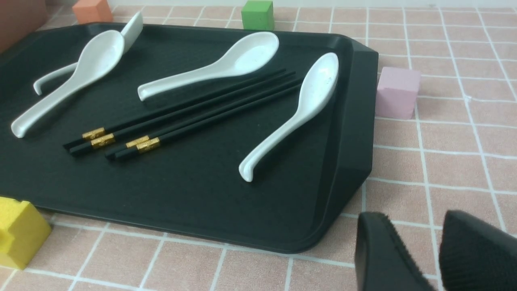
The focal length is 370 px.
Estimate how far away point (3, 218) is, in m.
0.262
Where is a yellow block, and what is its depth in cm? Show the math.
Pixel: (20, 235)
Opposite edges: (25, 201), (25, 267)
Span in the image = 267 − 201 = 66 px
True span ≈ 5.1 cm
Distance from the camera = focal length × true span / span in the image = 370 × 5.1 / 66 = 28.6 cm
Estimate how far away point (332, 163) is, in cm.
29.3
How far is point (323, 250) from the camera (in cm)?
26.0
